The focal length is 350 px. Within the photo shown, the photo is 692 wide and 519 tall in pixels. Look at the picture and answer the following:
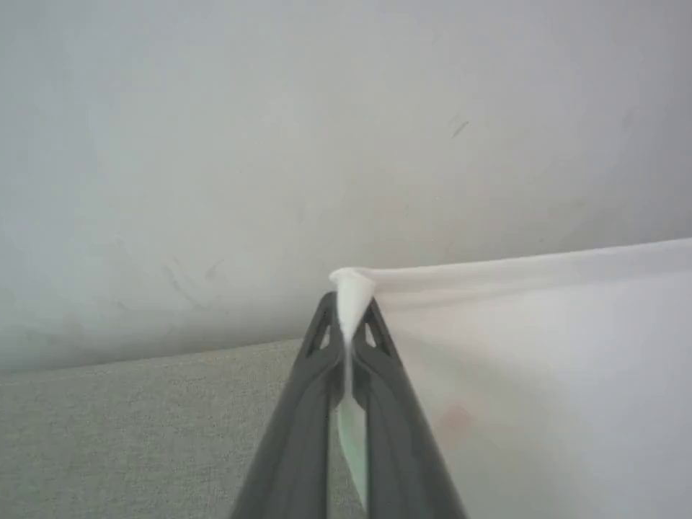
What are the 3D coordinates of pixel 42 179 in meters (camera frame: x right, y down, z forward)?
(-0.217, -0.057, 0.253)

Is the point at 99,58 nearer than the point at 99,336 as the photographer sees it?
Yes

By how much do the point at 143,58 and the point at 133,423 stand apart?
0.23 m

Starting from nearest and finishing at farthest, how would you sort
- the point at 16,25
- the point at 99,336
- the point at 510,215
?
the point at 16,25 → the point at 510,215 → the point at 99,336

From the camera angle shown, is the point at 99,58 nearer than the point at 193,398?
Yes

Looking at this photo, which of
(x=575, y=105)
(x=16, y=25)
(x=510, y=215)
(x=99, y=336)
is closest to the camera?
(x=16, y=25)

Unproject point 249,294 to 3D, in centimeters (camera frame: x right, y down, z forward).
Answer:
(-10.0, 3.6, 37.0)

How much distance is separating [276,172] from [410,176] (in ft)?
0.33

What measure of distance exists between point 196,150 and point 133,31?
76mm

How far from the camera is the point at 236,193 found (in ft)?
0.90

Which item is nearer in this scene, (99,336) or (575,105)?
(575,105)

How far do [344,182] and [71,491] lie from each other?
25.9 cm

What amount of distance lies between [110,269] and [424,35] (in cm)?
32.4

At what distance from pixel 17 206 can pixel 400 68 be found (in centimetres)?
29.9

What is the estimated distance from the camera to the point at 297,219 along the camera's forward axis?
11.74 inches

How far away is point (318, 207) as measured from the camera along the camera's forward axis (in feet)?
0.95

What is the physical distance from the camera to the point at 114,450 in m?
0.23

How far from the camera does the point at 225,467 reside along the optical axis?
21.9 centimetres

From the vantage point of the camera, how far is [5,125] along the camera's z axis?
0.725 ft

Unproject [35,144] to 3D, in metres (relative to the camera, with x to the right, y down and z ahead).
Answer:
(-0.206, -0.076, 0.232)

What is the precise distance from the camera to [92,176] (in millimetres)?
255

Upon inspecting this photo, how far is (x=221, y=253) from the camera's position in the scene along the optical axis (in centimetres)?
32.2

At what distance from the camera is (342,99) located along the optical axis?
0.735 feet
